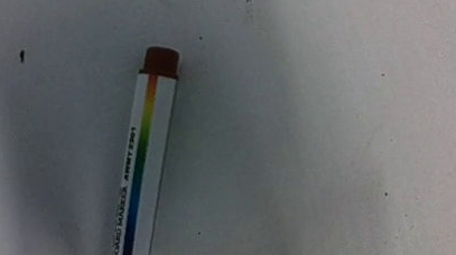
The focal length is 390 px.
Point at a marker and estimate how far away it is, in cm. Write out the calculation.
Pixel: (157, 81)
Endpoints: (114, 221), (152, 226)
Span in pixels = sqrt((152 - 114)**2 + (226 - 221)**2) = 38 px
Real span ~ 1.0 cm
Depth = focal length * real span / span in pixels = 390 * 1.0 / 38 = 10.3 cm
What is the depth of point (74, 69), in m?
0.108
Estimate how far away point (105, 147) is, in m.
0.107
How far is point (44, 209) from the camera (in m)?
0.108
